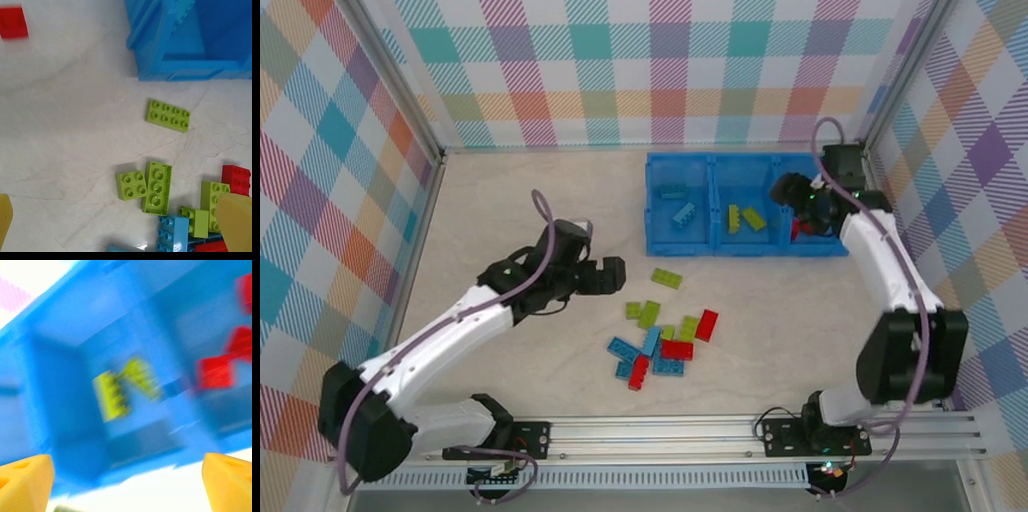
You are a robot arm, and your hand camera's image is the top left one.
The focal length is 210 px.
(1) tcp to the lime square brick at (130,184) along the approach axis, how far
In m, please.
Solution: 0.122m in the pointing direction.
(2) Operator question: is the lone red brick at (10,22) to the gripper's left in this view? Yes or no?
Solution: yes
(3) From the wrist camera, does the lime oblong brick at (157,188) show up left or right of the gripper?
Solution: right
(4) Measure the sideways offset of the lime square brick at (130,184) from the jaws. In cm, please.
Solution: 2.2cm to the right, more or less.
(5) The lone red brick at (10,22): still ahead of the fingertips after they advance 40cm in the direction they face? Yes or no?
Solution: no
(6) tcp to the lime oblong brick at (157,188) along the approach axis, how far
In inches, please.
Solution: Close to 5.4in.
